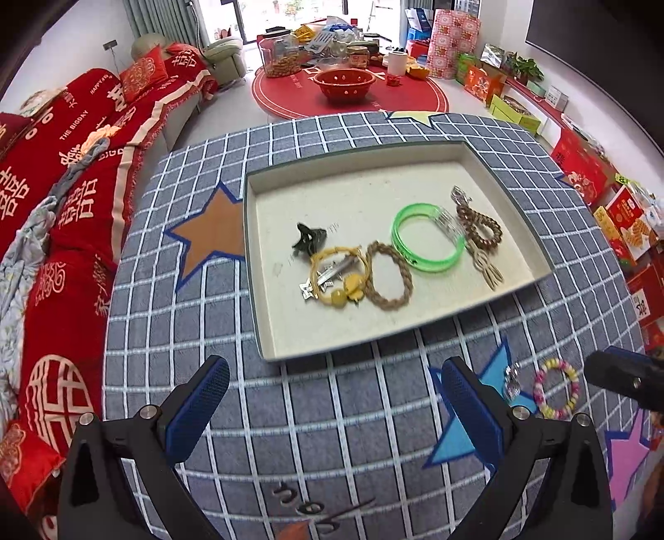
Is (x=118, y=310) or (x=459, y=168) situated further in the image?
(x=459, y=168)

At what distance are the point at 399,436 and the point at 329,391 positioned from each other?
0.225 ft

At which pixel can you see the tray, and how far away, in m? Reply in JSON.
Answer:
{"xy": [266, 332], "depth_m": 0.200}

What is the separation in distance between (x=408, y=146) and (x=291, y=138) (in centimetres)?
18.0

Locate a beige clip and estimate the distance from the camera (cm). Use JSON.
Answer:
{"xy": [486, 268], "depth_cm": 22.3}

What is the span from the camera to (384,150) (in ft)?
0.899

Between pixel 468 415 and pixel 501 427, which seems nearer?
pixel 501 427

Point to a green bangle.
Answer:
(428, 236)

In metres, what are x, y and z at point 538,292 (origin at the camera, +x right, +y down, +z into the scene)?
(0.221, 0.009, 0.215)

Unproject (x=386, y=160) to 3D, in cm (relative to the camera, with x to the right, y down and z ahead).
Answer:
(6.4, -15.3, 28.6)

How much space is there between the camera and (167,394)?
0.192 meters

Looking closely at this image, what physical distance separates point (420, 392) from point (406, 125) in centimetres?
38.5

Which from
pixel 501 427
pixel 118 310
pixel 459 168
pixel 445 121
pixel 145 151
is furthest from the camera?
pixel 145 151

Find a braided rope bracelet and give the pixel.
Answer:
(388, 275)

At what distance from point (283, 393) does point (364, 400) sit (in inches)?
2.60

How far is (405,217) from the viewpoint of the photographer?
0.826ft

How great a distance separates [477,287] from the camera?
220 mm

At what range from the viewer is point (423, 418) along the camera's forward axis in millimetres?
178

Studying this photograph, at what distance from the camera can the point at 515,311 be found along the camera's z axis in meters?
0.209

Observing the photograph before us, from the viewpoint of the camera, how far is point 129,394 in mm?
190

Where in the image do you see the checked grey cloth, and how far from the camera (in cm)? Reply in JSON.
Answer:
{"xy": [332, 416], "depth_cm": 18.3}

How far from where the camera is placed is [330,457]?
0.553 feet

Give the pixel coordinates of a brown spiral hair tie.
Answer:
(479, 226)
